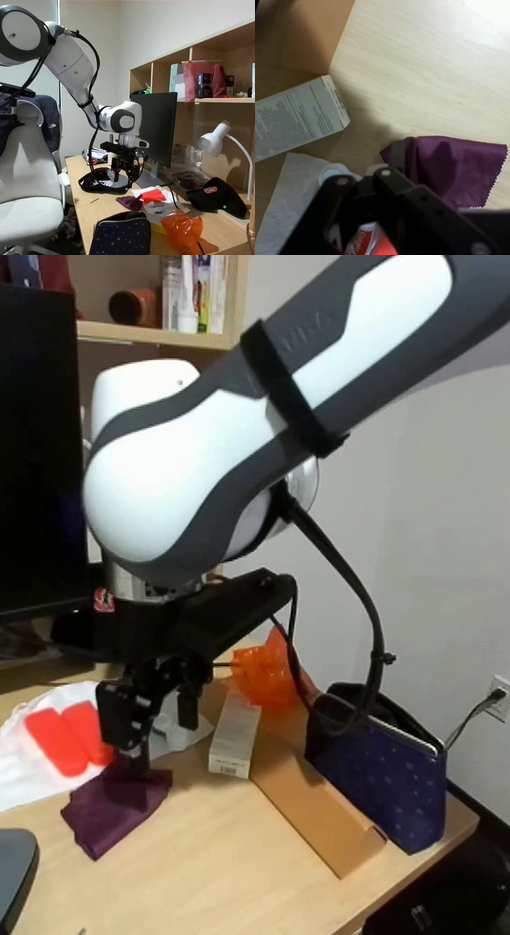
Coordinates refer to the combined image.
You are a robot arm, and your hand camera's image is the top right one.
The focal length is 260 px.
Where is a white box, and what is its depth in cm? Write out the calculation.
Position in the image: (279, 124)
Edge pixels: (262, 99), (282, 152)
Size in the image = sqrt((282 - 262)^2 + (152 - 99)^2) = 57 px
Actual size ≈ 5.1 cm
Depth = focal length * actual size / size in the image = 260 * 5.1 / 57 = 23.3 cm
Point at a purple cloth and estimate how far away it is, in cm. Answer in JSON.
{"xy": [469, 167], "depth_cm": 27.7}
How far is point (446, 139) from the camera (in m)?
0.274
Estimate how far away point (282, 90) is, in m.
0.260
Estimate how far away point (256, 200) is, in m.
0.285
